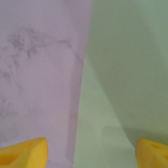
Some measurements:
How far do I need to slide sideways to line up with the paper at (139, 73)? Answer: 3.0 cm right
From the gripper's perspective, how far above or below its aim is the paper at (139, 73)? Answer: 4.2 cm up
Along the approach direction, how far is the paper at (139, 73) past the fingertips? Answer: 1.9 cm
